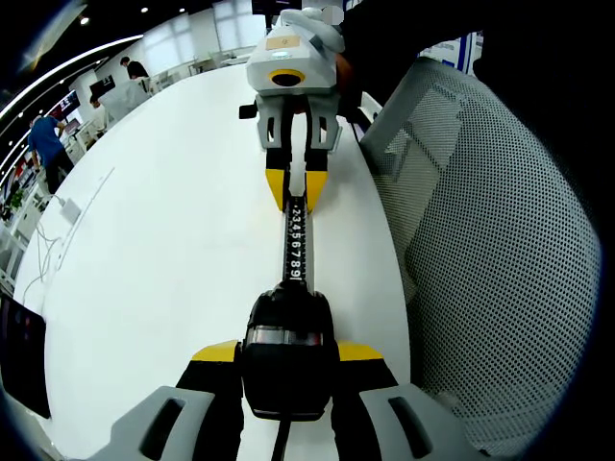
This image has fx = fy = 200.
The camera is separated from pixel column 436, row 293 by 16.5 cm.
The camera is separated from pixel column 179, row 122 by 43.5 cm.
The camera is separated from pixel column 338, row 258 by 19.7 cm.
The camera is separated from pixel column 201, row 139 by 34.9 cm.
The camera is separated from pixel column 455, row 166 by 15.7 cm.
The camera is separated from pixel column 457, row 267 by 14.7 cm.
